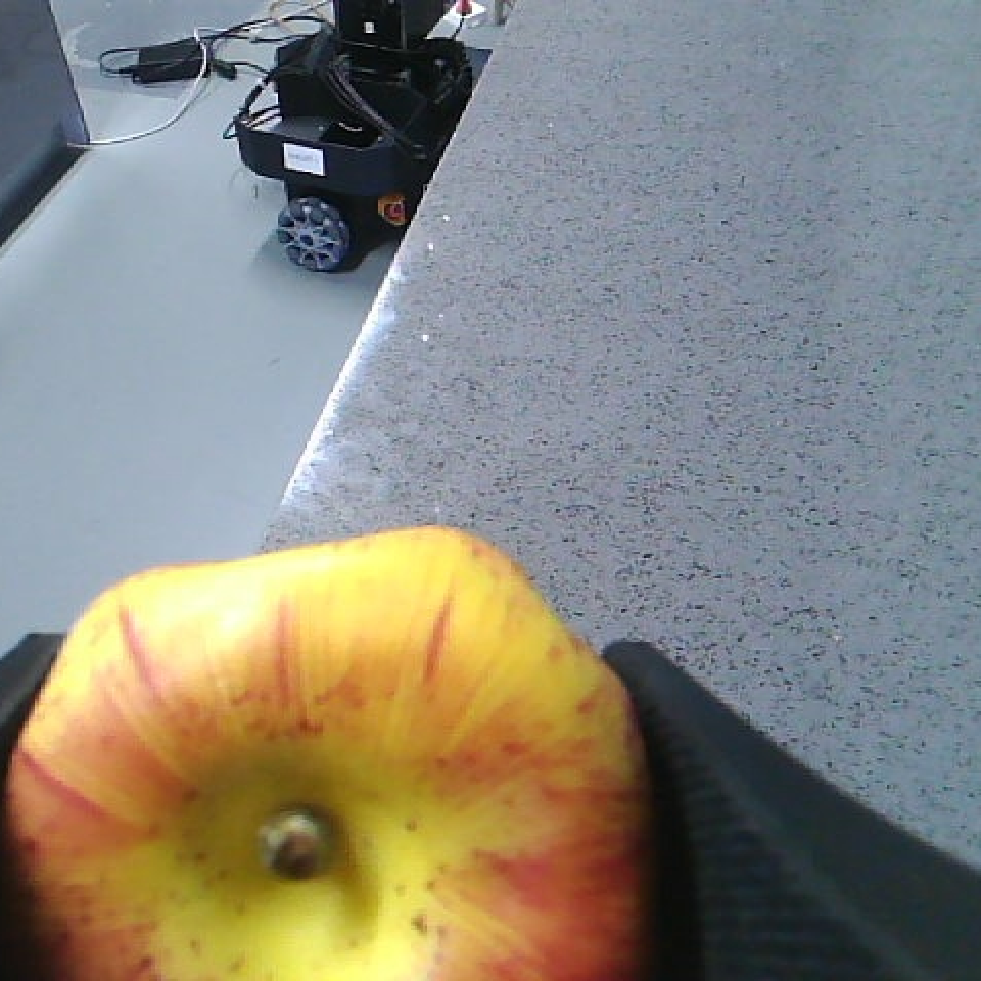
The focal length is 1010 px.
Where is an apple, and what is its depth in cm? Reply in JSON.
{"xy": [338, 761], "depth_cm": 9.1}
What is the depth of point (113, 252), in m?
2.120
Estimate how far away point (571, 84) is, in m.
0.768
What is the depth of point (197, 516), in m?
1.623
